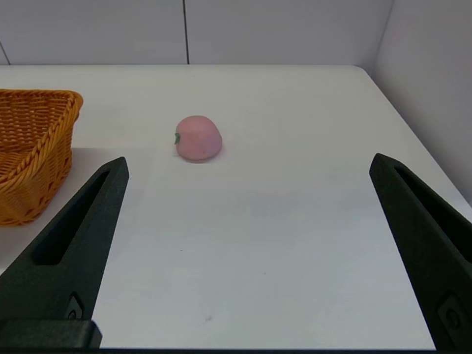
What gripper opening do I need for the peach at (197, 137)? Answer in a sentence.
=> The peach at (197, 137) is roughly 63 mm across.
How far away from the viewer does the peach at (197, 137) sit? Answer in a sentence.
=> The camera's distance to the peach at (197, 137) comes out to 425 mm.
